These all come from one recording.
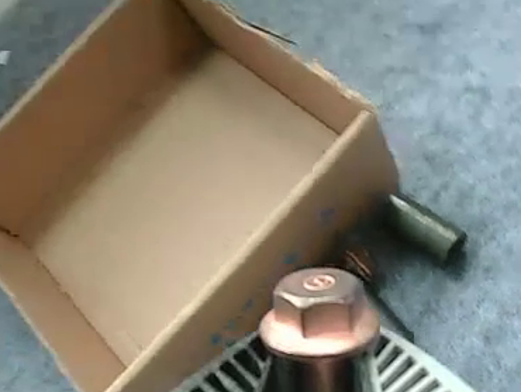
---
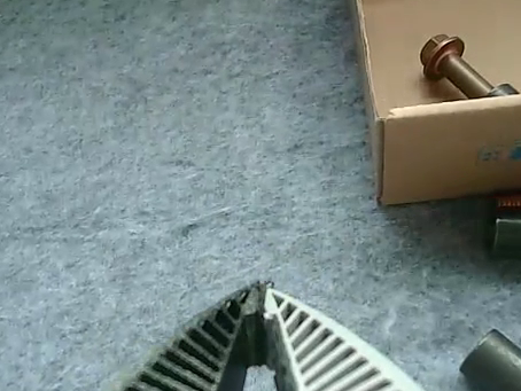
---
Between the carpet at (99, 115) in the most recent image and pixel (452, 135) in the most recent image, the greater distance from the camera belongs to the carpet at (99, 115) in the most recent image.
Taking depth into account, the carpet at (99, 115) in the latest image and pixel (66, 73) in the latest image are 42mm apart.
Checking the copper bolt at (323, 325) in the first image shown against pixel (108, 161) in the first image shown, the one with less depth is the copper bolt at (323, 325) in the first image shown.
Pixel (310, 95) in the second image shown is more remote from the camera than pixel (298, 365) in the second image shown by 148mm.
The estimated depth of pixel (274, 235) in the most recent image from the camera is 211mm.
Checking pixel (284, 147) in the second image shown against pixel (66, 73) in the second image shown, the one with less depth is pixel (284, 147) in the second image shown.
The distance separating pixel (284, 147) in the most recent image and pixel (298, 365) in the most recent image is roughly 146mm.
